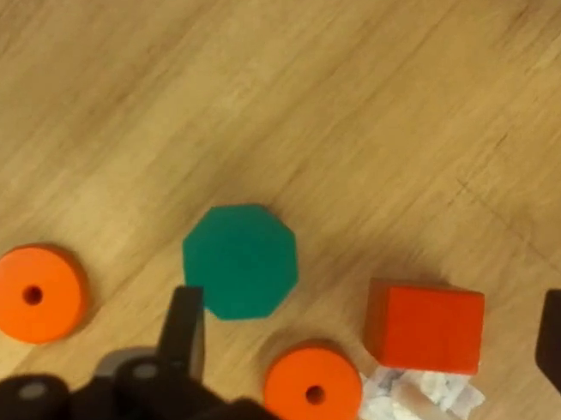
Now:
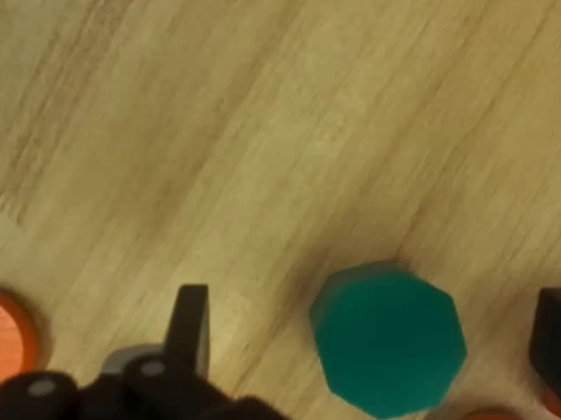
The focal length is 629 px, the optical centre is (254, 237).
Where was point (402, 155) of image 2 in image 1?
[293, 122]
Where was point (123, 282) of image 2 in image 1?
[41, 180]
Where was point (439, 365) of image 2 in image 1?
[273, 285]
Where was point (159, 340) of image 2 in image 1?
[62, 235]
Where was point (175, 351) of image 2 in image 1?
on the gripper
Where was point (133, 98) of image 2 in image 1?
[78, 26]
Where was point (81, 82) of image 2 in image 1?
[36, 3]
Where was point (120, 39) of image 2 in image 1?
out of view
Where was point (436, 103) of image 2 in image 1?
[328, 85]
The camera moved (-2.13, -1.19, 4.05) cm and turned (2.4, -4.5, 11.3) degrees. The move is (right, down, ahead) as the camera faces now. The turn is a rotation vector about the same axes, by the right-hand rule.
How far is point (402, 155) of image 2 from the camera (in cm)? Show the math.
In image 1: (293, 122)
Lens distortion: small
With the camera's turn undone = (293, 122) rotated by (-2.4, 4.5, -11.3) degrees = (321, 138)
Shift in x = 321 - 402 = -81 px
Pixels from centre = 321 - 254 = 67 px
Depth = (focal length × move right - pixels from centre × move ahead) / shift = (629 × (-2.13) - 67 × 4.05) / (-81) = (-1339.77 - 271.35) / (-81) = -1611.12 / (-81) = 19.9 cm
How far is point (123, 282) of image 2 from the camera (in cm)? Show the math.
In image 1: (41, 180)
Lens distortion: small
With the camera's turn undone = (41, 180) rotated by (-2.4, 4.5, -11.3) degrees = (90, 244)
Shift in y = 244 - 282 = -38 px
Pixels from centre = 244 - 237 = 7 px
Depth = (focal length × move down - pixels from centre × move ahead) / shift = (629 × (-1.19) - 7 × 4.05) / (-38) = (-748.51 - 28.35) / (-38) = -776.86 / (-38) = 20.4 cm
